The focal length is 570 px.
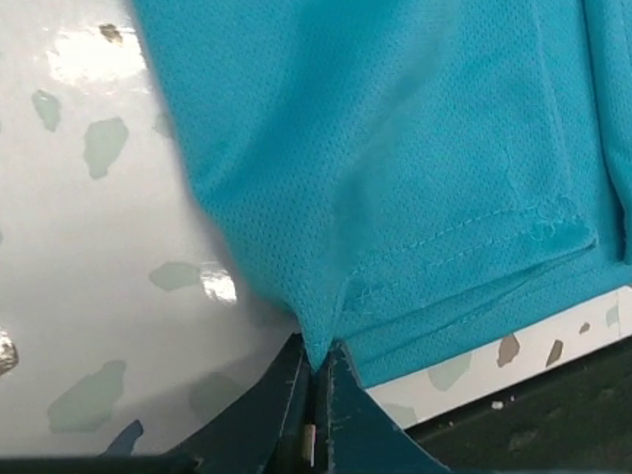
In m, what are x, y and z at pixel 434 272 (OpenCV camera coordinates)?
(0.032, 0.010, 0.154)

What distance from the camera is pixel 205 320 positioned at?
14.1 centimetres

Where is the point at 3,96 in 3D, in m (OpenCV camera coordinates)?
(-0.065, -0.029, 0.123)

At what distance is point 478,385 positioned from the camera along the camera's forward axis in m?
0.173

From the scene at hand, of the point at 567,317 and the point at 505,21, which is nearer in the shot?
the point at 505,21

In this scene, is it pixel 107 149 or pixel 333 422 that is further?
pixel 107 149

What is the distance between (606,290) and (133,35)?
162 millimetres

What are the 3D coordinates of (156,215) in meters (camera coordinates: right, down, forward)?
(-0.037, -0.005, 0.136)

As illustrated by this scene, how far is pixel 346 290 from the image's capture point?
0.477 feet

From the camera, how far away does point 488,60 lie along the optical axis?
0.530 feet

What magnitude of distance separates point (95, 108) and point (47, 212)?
2.5 centimetres

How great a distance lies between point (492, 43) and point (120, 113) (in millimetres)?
103

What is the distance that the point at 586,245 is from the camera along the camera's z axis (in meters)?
0.170

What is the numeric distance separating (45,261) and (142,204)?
24 mm

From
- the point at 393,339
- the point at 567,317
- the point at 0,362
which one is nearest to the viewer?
the point at 0,362

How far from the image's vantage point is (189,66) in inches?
5.27

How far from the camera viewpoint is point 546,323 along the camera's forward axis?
0.596ft

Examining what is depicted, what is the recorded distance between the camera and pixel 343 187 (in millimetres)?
139

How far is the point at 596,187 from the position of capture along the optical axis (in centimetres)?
18.0

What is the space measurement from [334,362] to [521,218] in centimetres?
7.8

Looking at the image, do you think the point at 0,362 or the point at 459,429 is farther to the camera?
the point at 459,429

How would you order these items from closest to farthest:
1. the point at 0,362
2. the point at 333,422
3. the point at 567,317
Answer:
the point at 333,422, the point at 0,362, the point at 567,317

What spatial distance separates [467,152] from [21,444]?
0.133 metres
